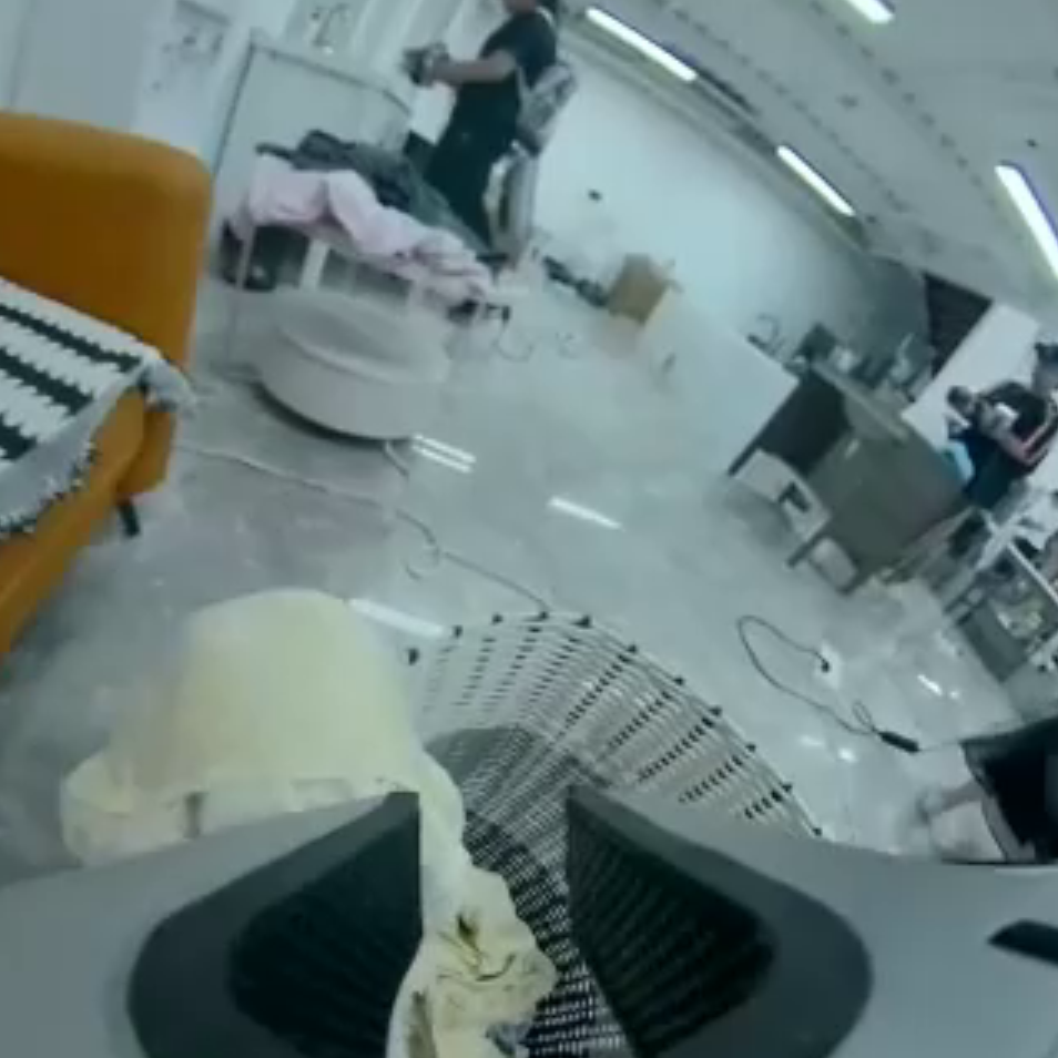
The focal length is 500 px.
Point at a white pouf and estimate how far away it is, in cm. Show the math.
Pixel: (354, 364)
Edges: (267, 344), (438, 389)
Size in the image = √((438 - 267)² + (389 - 344)²) = 177 px
True size ≈ 35.8 cm
Depth = focal length · true size / size in the image = 500 · 35.8 / 177 = 101.1 cm
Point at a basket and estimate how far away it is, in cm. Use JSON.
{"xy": [533, 706], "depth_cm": 40.0}
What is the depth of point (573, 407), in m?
1.940
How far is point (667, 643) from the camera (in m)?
1.066
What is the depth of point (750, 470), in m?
2.326
